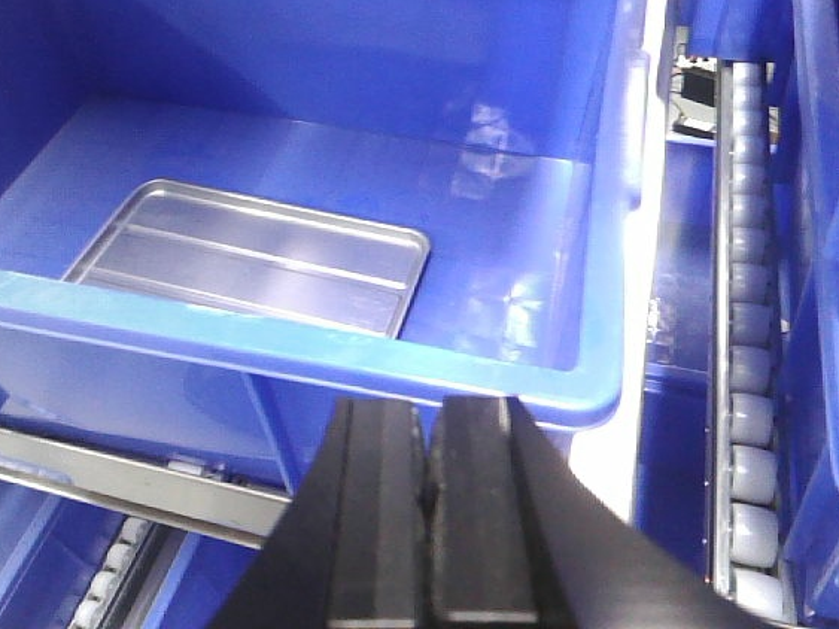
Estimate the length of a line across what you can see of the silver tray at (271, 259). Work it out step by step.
Actual size ≈ 23.7 cm
Edges: (102, 228), (414, 286)
Size in the image = √((414 − 102)² + (286 − 228)²) = 317 px
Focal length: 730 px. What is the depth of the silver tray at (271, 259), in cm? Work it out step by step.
Distance from the camera = focal length × actual size / size in the image = 730 × 23.7 / 317 = 54.6 cm
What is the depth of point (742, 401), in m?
0.449
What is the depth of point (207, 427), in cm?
37.4
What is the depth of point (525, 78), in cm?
54.5
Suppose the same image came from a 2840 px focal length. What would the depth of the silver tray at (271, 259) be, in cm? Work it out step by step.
Distance from the camera = focal length × actual size / size in the image = 2840 × 23.7 / 317 = 212.3 cm
